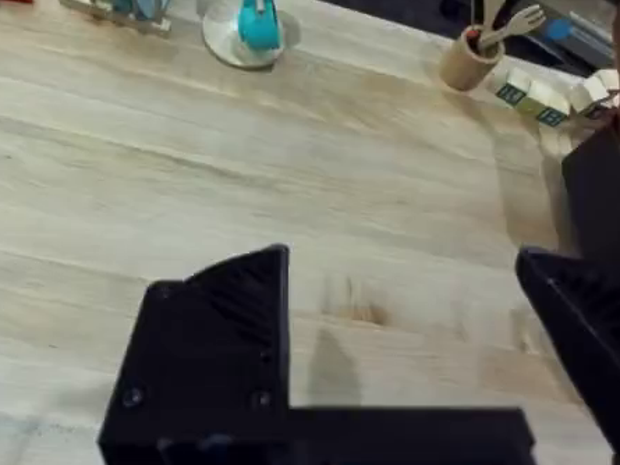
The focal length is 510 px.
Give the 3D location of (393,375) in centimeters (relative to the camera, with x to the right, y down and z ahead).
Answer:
(8.5, 14.6, 52.4)

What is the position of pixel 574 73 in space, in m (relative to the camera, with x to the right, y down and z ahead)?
(1.040, -0.628, 2.038)

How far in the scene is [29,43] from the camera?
0.550 meters

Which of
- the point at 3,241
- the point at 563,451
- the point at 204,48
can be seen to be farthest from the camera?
the point at 204,48

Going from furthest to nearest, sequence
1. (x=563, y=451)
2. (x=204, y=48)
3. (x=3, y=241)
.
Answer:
(x=204, y=48)
(x=563, y=451)
(x=3, y=241)

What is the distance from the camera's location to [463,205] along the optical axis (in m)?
0.615

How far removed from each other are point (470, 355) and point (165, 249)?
34.1 centimetres

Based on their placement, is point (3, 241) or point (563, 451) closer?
point (3, 241)

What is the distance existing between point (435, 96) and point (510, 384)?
360 mm

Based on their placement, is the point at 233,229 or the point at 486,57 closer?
the point at 233,229

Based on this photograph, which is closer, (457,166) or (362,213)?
(362,213)

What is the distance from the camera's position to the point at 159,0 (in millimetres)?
555

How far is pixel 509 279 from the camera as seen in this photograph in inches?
23.42

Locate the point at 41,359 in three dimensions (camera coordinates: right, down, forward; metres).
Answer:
(-0.243, 0.115, 0.449)

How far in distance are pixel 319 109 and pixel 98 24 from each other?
276 millimetres

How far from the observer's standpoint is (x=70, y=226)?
1.619 ft

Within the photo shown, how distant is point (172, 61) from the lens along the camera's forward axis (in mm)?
586

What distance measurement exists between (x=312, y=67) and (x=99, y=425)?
1.514ft

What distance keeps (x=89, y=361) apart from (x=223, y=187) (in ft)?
0.716

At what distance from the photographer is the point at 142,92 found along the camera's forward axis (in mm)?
562

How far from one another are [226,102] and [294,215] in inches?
6.16

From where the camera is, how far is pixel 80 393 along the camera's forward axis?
17.66 inches

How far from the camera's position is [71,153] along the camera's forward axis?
51.8 centimetres
